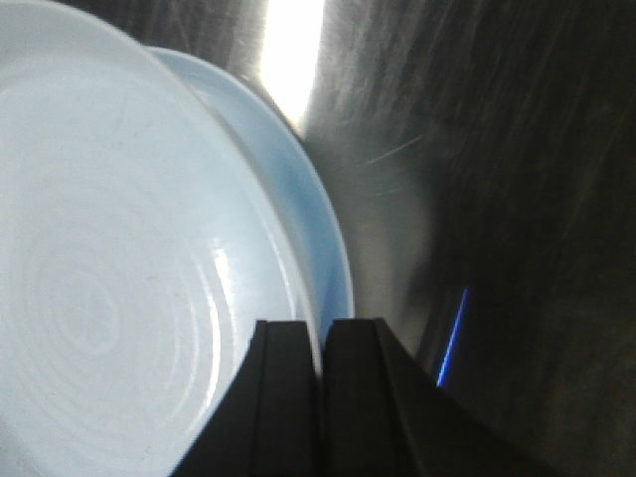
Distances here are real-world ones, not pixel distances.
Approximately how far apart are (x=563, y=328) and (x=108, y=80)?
0.495 feet

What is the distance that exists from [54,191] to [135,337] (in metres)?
0.055

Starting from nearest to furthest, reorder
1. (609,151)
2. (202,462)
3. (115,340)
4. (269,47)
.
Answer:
(202,462)
(609,151)
(115,340)
(269,47)

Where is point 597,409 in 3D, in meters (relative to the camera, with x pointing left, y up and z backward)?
(-0.083, -0.056, -0.147)

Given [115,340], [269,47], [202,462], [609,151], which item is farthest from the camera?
[269,47]

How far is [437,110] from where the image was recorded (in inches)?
6.37

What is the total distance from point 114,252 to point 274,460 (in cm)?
11.6

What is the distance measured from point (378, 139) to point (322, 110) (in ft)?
0.079

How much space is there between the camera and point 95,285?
0.549ft

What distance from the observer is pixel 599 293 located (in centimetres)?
14.7

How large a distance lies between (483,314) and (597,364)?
3.4 centimetres

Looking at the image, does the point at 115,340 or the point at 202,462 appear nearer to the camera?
the point at 202,462

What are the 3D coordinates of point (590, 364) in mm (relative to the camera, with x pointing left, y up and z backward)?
(-81, -42, -148)

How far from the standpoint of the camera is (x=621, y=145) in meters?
0.143

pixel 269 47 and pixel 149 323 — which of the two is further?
pixel 269 47

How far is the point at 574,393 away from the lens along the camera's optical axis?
150 mm

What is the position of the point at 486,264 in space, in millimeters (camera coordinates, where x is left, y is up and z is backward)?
(-54, -14, -159)

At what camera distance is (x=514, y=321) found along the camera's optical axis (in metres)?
0.156

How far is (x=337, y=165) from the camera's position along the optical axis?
0.177 m

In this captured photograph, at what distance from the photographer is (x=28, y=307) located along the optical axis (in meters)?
0.172

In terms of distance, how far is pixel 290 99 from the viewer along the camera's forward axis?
18.4 cm

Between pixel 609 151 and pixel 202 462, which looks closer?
pixel 202 462

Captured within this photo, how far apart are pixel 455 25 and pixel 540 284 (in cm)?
8.6
